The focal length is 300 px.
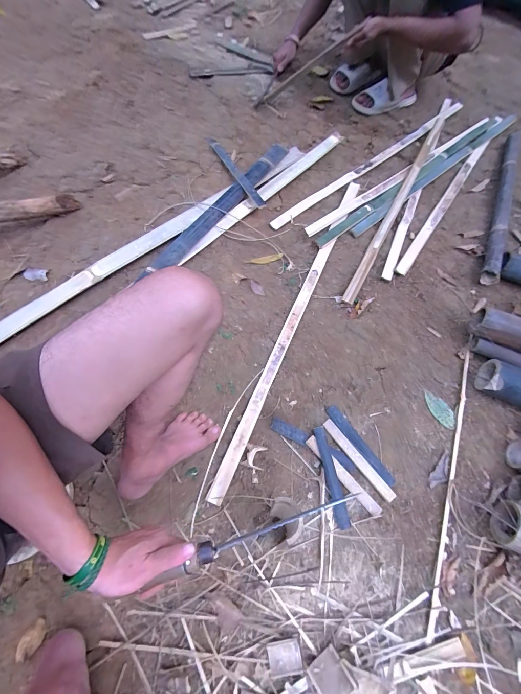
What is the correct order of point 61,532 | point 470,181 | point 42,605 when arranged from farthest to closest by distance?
point 470,181 → point 42,605 → point 61,532

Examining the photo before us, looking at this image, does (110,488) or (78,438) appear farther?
(110,488)

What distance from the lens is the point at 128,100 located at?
3.464 ft

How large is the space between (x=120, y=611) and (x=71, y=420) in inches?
18.22

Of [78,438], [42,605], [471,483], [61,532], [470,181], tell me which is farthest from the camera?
[470,181]

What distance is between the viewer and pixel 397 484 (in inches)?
26.18

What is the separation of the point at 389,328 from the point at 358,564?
55.4cm

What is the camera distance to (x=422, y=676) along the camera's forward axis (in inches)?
20.68

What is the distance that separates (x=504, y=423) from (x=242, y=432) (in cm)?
64.8

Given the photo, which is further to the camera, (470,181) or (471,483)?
(470,181)

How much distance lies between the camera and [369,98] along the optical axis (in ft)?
3.695

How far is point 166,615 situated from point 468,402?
810 mm

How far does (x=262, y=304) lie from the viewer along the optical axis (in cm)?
83.3

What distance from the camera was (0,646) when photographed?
0.532m

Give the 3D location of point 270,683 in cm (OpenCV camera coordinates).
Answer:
(1.7, 59.0, 51.9)

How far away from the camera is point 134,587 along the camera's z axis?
13.41 inches

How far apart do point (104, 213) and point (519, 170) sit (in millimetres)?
1421

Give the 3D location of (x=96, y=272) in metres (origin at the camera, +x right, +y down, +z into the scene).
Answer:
(-0.446, -0.205, 0.808)

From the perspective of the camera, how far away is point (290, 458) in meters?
0.688

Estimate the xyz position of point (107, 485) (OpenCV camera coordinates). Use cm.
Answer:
(-33.7, 30.7, 65.3)

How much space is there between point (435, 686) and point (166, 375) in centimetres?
72.4

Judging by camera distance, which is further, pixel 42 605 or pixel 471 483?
pixel 471 483

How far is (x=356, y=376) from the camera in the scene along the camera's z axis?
74.0 cm
